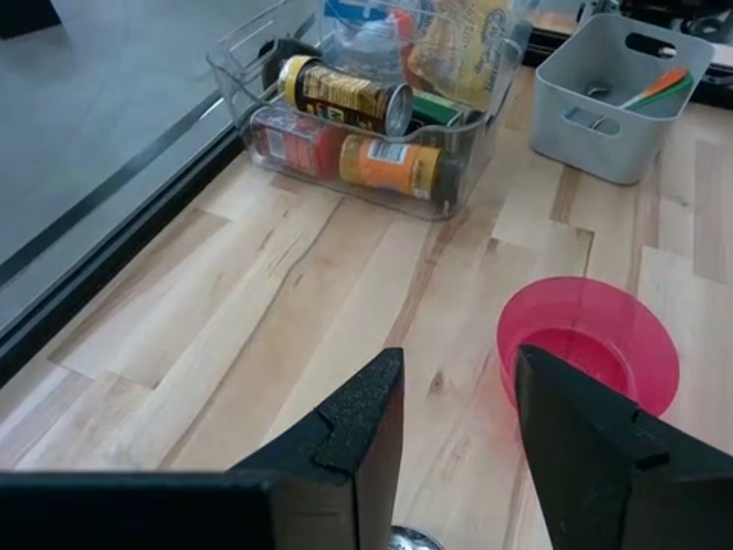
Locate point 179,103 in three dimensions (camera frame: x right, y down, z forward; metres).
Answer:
(-0.811, -0.751, 2.252)

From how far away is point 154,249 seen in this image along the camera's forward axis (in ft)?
1.46

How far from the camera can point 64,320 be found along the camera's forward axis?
0.40 m

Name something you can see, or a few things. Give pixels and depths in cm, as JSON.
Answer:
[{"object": "orange-labelled jar", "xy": [399, 165], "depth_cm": 44.1}, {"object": "yellow-labelled can", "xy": [344, 97], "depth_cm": 43.6}, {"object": "grey bin", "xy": [619, 93], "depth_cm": 57.3}]

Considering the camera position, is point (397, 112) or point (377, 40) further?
point (377, 40)

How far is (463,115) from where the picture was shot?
0.47 meters

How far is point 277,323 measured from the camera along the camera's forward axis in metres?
0.39

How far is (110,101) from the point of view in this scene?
2.27 metres

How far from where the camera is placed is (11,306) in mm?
1554

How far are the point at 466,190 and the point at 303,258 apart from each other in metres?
0.17

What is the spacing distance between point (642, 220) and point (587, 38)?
237mm

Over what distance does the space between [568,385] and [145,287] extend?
0.40m

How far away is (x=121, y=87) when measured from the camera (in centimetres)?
234.2

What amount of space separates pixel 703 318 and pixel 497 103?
276mm

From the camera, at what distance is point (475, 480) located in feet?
1.00

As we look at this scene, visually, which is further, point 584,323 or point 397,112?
point 397,112

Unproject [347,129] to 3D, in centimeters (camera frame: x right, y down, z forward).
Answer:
(-1.6, -13.2, 45.3)

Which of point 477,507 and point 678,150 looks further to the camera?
point 678,150
